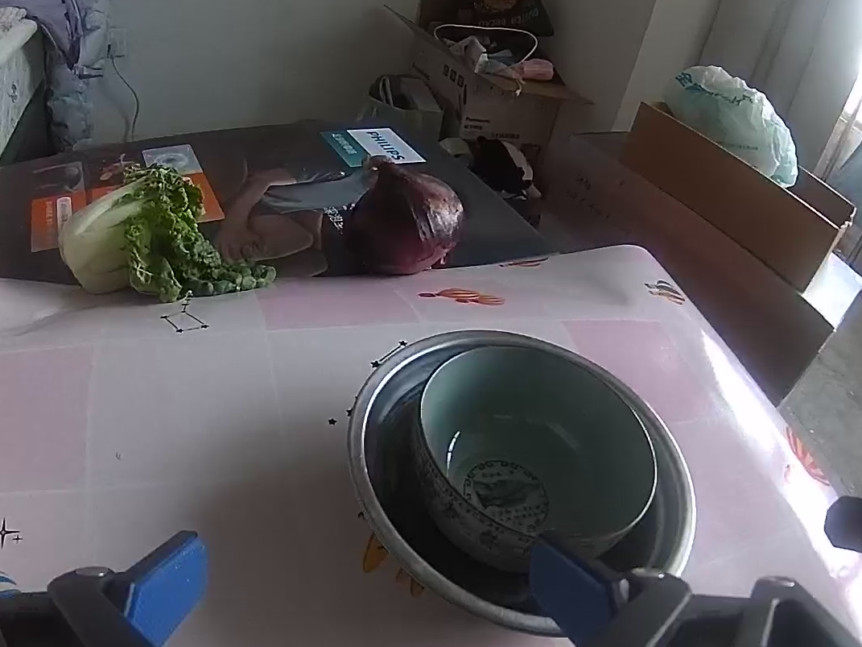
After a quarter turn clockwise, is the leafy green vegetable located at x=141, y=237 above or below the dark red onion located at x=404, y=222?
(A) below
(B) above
B
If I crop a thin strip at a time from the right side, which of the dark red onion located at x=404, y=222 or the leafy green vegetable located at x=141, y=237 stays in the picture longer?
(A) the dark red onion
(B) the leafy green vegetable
B
